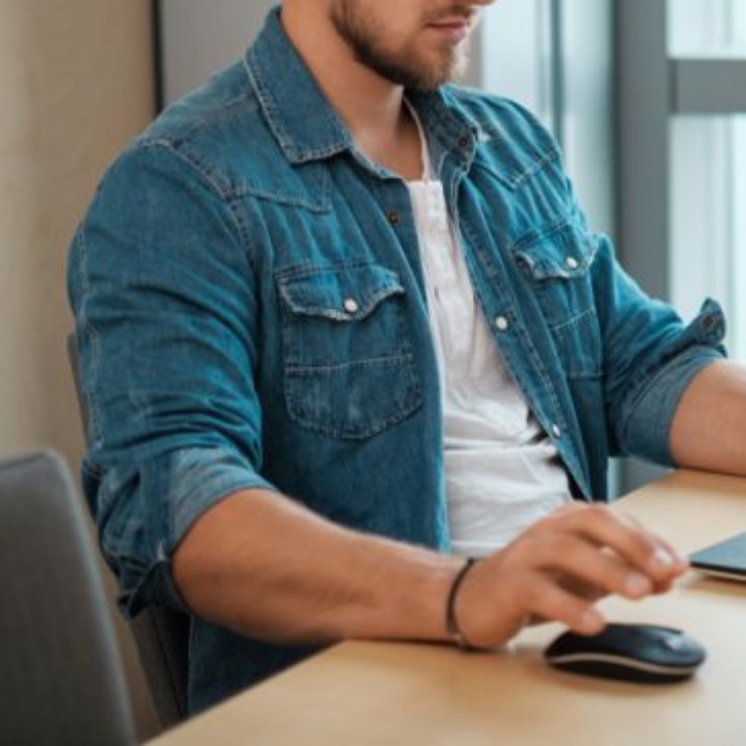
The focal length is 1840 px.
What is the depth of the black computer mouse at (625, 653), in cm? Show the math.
Endpoints: (546, 647), (705, 659)
Real size ≈ 10.5 cm
Apparent size = √((705 − 546)² + (659 − 647)²) = 159 px
Depth = focal length × real size ÷ apparent size = 1840 × 10.5 ÷ 159 = 121.5 cm
